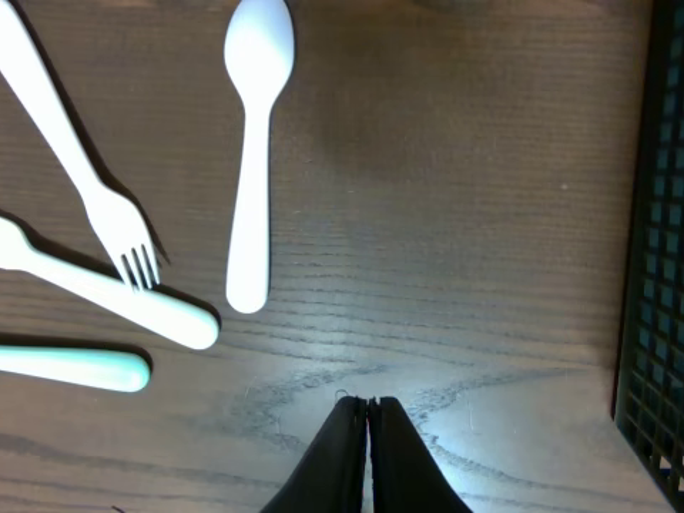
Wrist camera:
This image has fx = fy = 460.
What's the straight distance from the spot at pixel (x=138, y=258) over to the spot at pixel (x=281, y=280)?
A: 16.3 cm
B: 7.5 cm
B
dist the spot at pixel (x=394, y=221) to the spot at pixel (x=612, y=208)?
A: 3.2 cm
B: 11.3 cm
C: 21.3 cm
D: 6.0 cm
B
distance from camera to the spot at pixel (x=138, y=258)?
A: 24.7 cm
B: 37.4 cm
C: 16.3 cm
A
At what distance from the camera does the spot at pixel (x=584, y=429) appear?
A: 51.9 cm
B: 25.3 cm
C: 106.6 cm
B
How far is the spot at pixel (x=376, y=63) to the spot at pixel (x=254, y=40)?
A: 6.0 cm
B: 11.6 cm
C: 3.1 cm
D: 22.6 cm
A
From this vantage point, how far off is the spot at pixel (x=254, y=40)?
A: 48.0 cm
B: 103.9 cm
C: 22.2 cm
C
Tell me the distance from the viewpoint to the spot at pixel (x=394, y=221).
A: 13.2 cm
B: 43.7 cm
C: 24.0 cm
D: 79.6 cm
C
